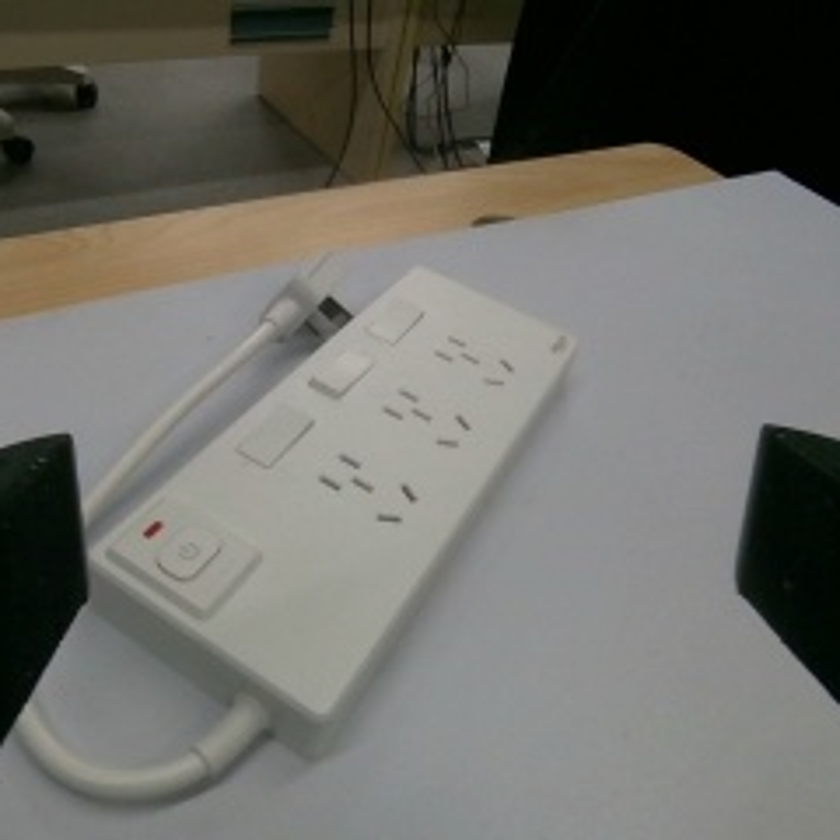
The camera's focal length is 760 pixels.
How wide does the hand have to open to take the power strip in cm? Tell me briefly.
About 8.4 centimeters, judging by the image.
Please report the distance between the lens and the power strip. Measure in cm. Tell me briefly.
Looks like 22.6 centimeters.
